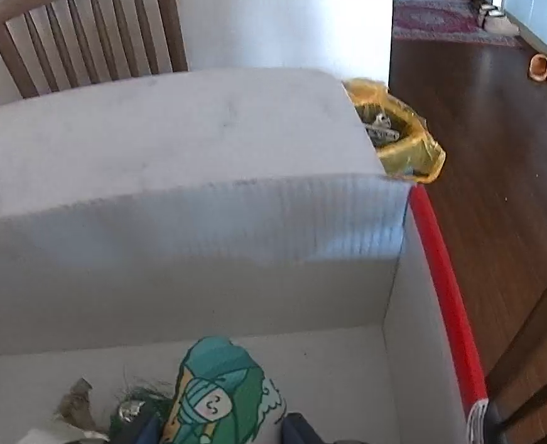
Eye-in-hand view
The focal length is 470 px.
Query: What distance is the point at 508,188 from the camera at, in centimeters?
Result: 145.9
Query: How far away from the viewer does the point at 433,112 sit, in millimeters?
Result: 1764
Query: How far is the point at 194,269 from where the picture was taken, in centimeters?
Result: 21.8
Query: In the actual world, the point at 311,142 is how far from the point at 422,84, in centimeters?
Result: 173.6
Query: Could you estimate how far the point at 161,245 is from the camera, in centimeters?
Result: 20.5
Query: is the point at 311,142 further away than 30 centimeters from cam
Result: yes
